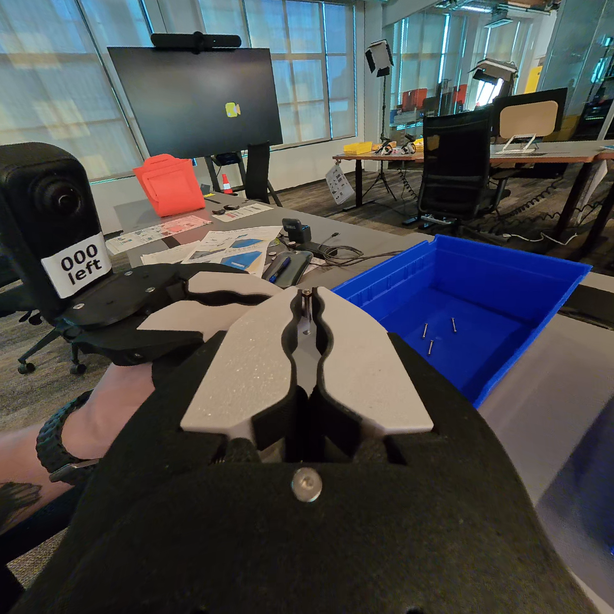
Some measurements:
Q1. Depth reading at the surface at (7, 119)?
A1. 3.10 meters

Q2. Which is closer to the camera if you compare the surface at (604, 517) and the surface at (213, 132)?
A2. the surface at (604, 517)

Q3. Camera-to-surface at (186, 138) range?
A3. 2.93 meters

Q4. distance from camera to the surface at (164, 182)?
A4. 1.46 meters

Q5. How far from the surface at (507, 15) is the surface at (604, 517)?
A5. 7.81 meters

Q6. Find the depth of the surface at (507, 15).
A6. 4.67 meters

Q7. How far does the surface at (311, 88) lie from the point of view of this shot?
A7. 4.95 meters

